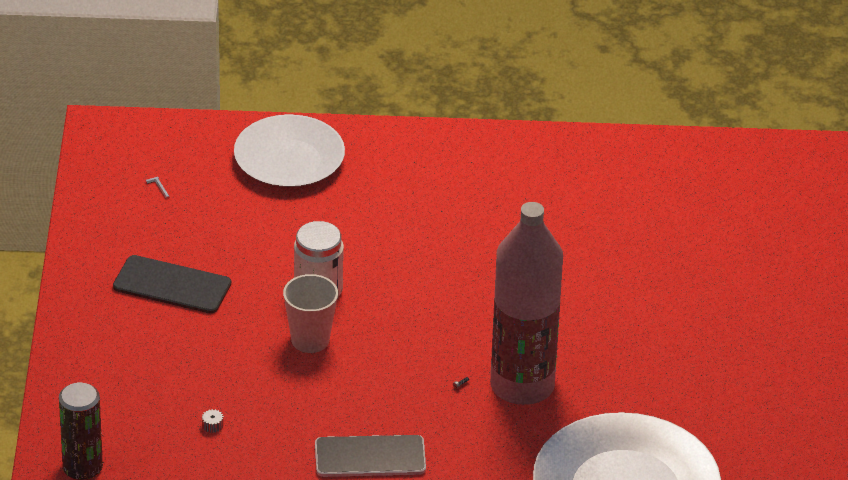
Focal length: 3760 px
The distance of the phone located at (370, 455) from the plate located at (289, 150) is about 2.1 feet.
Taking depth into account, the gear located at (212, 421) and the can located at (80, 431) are 0.7 feet apart.
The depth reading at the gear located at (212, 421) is 16.4 feet.
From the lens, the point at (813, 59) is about 23.1 feet away.
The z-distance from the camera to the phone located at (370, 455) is 16.3 feet.
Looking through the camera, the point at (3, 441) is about 20.4 feet away.
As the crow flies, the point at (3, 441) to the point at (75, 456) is 4.4 feet.
